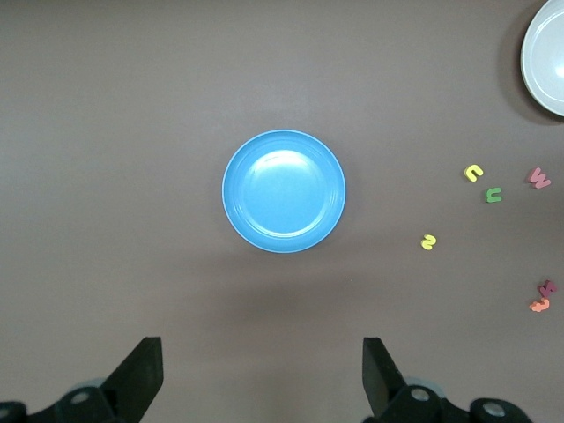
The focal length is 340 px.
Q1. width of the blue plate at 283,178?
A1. My estimate is 194 mm.

